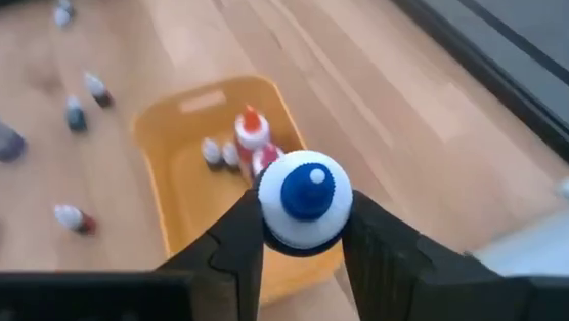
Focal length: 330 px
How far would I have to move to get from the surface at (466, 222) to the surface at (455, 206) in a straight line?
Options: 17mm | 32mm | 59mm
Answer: 17mm
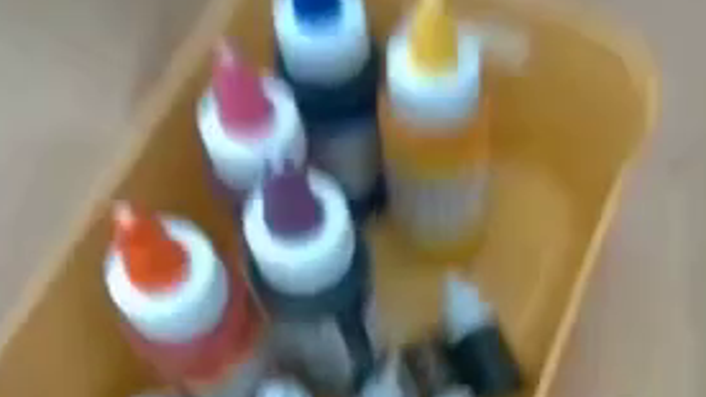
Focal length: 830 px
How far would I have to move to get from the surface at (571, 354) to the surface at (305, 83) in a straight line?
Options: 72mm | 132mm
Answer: 132mm
